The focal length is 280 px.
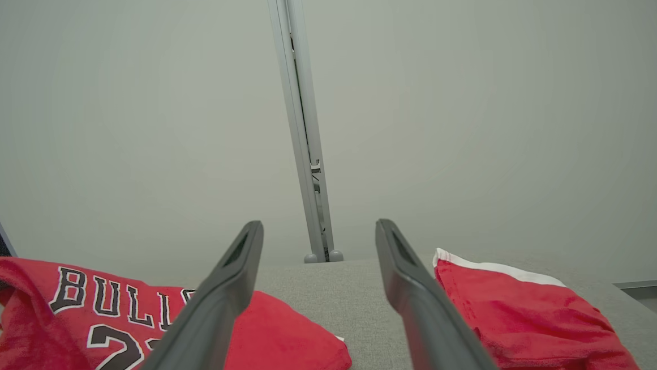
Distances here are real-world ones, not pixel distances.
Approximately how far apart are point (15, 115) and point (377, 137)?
959 millimetres

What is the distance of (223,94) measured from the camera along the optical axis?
2.171ft

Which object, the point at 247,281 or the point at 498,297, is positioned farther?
the point at 498,297

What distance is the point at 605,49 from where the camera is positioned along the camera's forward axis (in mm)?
597

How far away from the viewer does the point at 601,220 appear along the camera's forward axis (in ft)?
2.34

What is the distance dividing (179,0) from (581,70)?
91.6 cm

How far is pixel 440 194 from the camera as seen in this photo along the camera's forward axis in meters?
0.72

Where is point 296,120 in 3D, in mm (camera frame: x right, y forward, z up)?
(-81, 682, 157)

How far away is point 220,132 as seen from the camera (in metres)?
0.69

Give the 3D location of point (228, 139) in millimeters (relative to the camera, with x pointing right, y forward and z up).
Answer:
(-252, 690, 115)

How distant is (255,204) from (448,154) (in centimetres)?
50.1

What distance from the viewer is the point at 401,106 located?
2.182 ft

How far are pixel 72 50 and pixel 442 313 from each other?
934 millimetres

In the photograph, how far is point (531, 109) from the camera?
25.52 inches

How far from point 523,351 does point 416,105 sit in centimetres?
54.3

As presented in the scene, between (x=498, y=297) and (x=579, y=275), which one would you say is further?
(x=579, y=275)

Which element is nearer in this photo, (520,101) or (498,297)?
(498,297)

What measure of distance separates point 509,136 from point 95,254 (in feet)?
3.81

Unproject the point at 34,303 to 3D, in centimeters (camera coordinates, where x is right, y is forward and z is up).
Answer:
(-22.4, 19.2, -9.1)

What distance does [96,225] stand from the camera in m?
0.75

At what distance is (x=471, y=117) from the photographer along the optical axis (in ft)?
2.17

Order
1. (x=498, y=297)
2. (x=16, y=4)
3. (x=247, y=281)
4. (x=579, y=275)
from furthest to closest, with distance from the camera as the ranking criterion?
1. (x=16, y=4)
2. (x=579, y=275)
3. (x=498, y=297)
4. (x=247, y=281)

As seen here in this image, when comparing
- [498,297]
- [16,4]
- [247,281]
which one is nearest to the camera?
[247,281]
